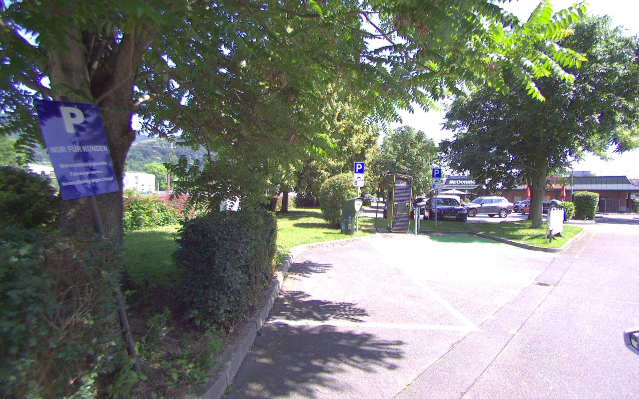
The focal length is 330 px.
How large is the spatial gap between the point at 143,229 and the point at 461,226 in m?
12.7

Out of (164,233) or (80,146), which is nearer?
(80,146)

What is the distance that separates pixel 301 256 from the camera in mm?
7873

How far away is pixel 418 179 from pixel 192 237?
33.1 meters

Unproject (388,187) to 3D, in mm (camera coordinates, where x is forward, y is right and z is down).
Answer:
(12823, 2625, -563)

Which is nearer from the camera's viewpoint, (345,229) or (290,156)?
(290,156)

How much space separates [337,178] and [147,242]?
284 inches

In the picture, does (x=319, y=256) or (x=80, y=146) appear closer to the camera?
(x=80, y=146)

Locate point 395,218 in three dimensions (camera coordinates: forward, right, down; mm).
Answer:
(12795, 2891, 642)

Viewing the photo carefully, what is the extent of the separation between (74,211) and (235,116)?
2883 millimetres

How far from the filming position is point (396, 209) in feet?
42.0

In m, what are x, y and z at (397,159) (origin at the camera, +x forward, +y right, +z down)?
(31.85, 7.38, -3.99)

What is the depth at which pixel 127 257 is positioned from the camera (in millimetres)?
6287

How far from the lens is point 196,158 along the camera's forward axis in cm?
590

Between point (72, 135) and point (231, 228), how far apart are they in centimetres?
143

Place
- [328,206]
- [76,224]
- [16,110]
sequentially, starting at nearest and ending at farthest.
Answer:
[76,224]
[16,110]
[328,206]

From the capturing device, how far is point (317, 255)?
8045 mm

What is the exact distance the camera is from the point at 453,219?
1651cm

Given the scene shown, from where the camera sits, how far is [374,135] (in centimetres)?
1637

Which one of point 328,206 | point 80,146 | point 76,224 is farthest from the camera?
point 328,206

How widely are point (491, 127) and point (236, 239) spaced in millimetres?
13081

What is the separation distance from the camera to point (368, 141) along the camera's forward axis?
1664 centimetres

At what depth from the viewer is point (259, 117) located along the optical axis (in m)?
4.33
